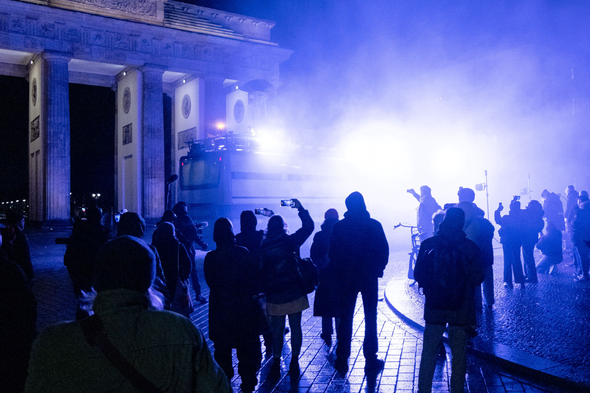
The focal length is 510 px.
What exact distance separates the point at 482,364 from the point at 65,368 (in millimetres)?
4651

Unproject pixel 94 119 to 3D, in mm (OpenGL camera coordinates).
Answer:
(-14396, 5640, -38090)

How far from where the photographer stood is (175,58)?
103 feet

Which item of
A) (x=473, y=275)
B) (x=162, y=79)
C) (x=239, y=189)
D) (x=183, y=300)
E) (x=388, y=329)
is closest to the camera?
(x=473, y=275)

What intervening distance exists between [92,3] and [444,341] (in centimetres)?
2899

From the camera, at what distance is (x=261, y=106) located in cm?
3326

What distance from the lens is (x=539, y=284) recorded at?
30.8 feet

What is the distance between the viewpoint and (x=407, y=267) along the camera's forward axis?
13222 millimetres

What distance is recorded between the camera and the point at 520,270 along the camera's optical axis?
9.21 m

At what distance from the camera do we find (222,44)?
3245 centimetres

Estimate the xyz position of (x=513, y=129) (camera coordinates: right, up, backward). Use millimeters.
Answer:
(12532, 3811, -28088)

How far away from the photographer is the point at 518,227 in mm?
9179

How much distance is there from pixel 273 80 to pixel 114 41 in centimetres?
1002

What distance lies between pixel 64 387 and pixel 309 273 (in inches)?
148

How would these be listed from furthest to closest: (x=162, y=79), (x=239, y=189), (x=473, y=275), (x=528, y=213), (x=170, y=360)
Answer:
1. (x=162, y=79)
2. (x=239, y=189)
3. (x=528, y=213)
4. (x=473, y=275)
5. (x=170, y=360)

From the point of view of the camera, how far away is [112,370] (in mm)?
1686

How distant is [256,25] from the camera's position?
34225 mm

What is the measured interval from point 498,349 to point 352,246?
1932 millimetres

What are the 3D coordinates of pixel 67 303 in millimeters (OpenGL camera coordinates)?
(-4027, -1894, -9626)

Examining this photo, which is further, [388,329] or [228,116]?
[228,116]

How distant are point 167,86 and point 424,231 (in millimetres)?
29751

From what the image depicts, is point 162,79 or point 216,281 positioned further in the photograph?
point 162,79

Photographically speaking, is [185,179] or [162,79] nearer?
[185,179]
